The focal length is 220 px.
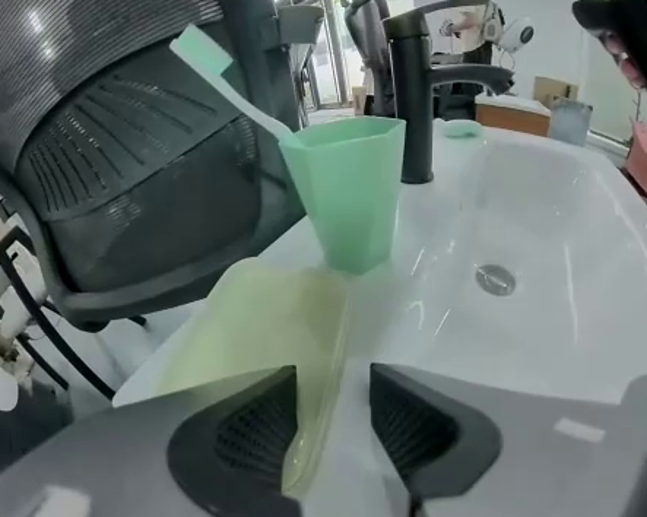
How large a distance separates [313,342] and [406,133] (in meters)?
0.218

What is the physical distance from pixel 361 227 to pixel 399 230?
65 millimetres

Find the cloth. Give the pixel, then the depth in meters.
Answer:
(256,330), 0.142 meters

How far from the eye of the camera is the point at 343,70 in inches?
139.36

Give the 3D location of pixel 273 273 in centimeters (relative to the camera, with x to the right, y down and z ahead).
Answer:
(-3.7, 1.1, 16.1)

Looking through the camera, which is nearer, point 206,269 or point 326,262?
point 326,262

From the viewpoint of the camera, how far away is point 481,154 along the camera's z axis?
0.287 metres

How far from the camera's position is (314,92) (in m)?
4.300

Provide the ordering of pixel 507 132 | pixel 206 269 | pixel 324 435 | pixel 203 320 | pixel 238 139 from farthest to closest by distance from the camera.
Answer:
pixel 507 132 → pixel 206 269 → pixel 238 139 → pixel 203 320 → pixel 324 435

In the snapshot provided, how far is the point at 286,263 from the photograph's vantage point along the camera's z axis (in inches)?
6.64

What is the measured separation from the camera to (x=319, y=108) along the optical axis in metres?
4.517

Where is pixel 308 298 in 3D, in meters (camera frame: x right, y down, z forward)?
(-0.010, 0.027, 0.147)

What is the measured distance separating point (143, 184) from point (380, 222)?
0.253m

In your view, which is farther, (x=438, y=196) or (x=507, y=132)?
(x=507, y=132)

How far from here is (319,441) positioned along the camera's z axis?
91mm

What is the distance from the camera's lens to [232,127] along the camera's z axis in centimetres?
18.6

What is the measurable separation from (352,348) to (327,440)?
0.048 metres

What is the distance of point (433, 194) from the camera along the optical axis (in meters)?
0.214
